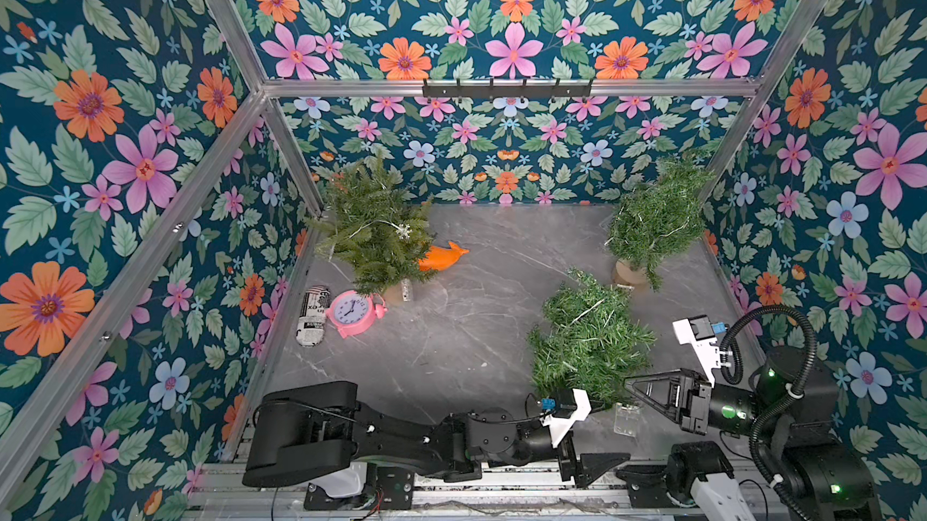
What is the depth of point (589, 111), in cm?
102.4
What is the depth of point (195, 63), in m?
0.758
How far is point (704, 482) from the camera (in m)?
0.629
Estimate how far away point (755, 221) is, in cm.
100.3
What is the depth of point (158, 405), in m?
0.686
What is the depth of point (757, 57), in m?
0.907
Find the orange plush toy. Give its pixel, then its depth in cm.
(438, 258), 106.0 cm
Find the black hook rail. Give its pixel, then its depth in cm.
(428, 91), 93.4 cm
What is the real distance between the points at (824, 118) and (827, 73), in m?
0.088
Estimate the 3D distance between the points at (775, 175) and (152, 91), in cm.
127.8
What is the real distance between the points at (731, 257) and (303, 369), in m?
1.152
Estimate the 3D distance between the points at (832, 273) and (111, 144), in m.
1.293
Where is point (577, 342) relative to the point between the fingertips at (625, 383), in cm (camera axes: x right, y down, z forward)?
-5.5, -4.4, 5.6
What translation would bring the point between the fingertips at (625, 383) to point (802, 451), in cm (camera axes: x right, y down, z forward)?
15.2, 3.2, -12.3
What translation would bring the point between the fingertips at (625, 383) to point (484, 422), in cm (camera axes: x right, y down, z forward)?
-20.0, 4.3, -2.6
